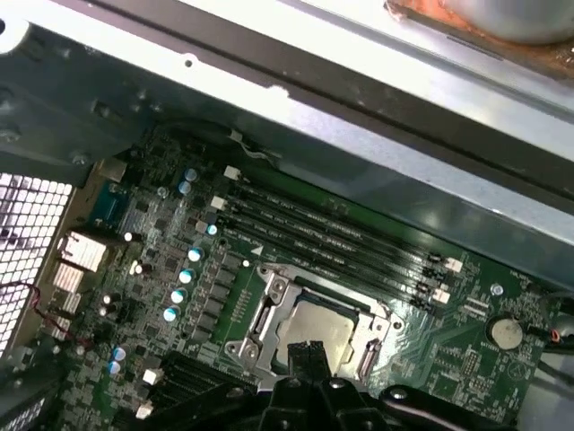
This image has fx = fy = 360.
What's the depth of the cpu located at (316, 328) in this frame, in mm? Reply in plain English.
Somewhere near 224 mm.
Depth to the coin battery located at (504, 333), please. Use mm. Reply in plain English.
It's 226 mm away.
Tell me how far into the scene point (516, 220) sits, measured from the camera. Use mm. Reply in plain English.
Around 84 mm.
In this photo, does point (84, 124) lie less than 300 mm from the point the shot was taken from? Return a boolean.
True
